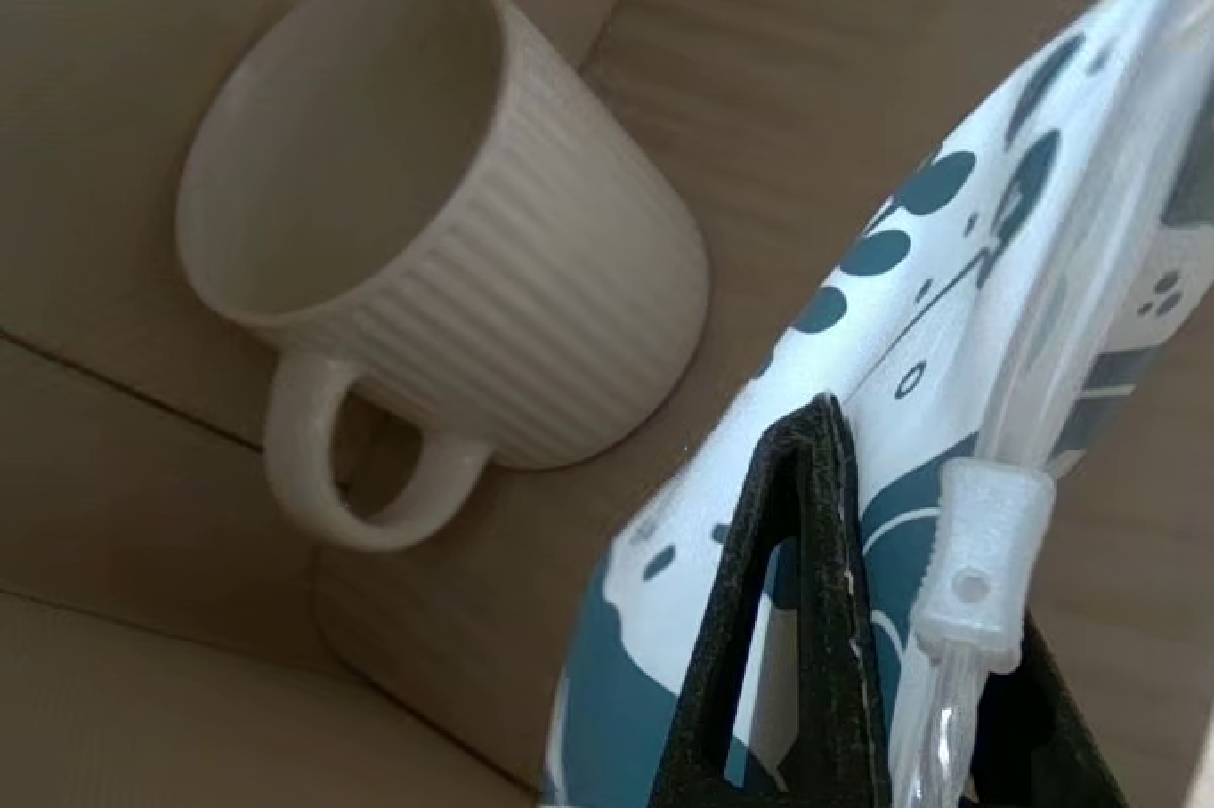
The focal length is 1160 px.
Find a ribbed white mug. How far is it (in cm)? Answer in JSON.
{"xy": [454, 239], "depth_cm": 22.4}
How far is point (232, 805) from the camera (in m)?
0.174
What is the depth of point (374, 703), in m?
0.299
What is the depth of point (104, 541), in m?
0.274
